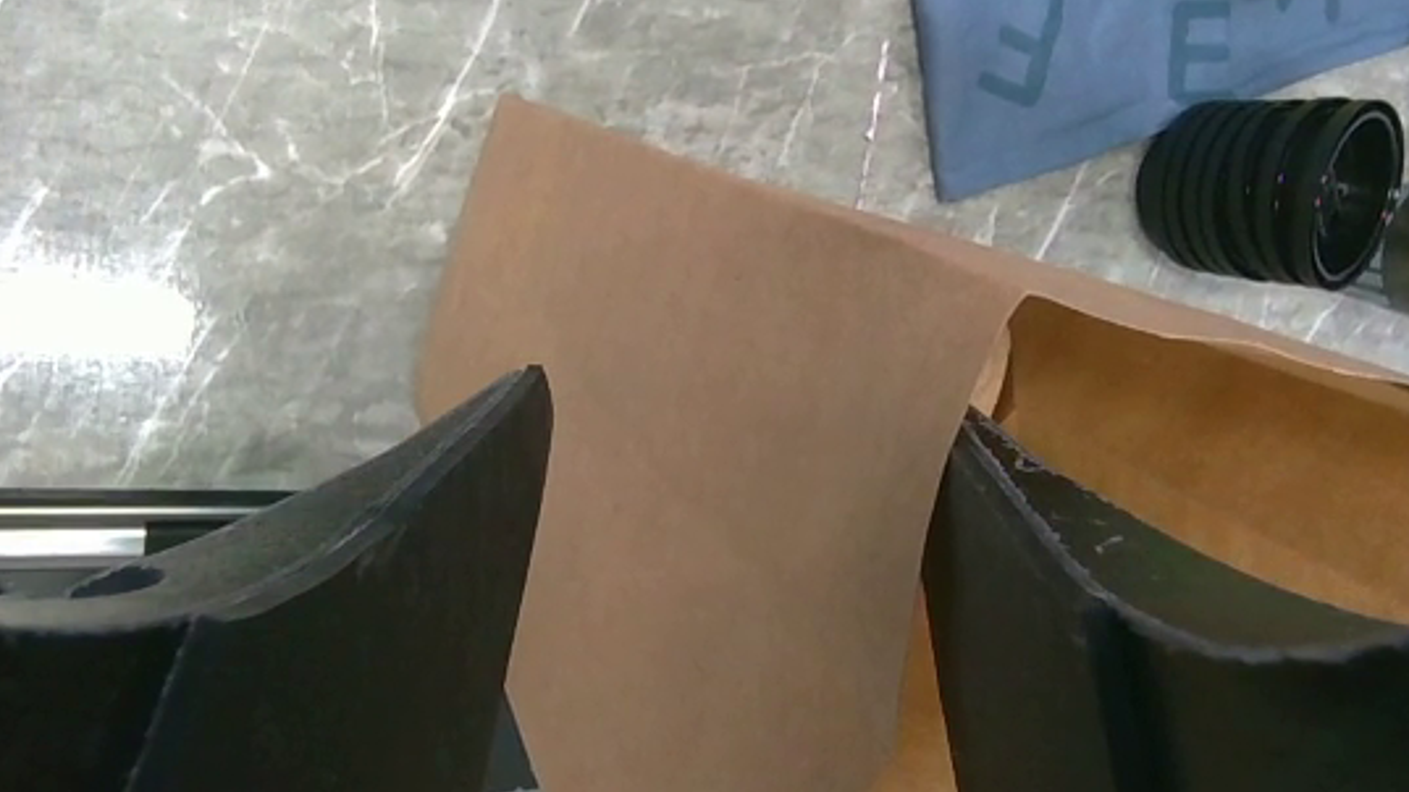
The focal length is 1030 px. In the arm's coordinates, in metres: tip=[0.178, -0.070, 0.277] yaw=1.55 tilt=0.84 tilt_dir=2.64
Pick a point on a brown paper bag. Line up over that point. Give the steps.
Brown paper bag: pixel (762, 352)
Where the gripper would land: (430, 215)
Offset right in the image ≈ 0.013 m
Offset up in the image ≈ 0.002 m
Image right, in the arm's axes = (cos(yaw), sin(yaw)) = (cos(1.55), sin(1.55)) = (0.021, 1.000)
Image up, in the arm's axes = (-sin(yaw), cos(yaw)) = (-1.000, 0.021)
Move = offset right × image right + offset up × image up = 0.013 × (0.021, 1.000) + 0.002 × (-1.000, 0.021) = (-0.002, 0.013) m
Target = tip + move = (0.178, -0.070) + (-0.002, 0.013) = (0.176, -0.057) m
Length of the move = √((-0.002)² + 0.013²) = 0.013 m
Lined up before the move (within 0.02 m)? 0.013 < 0.02, so yes
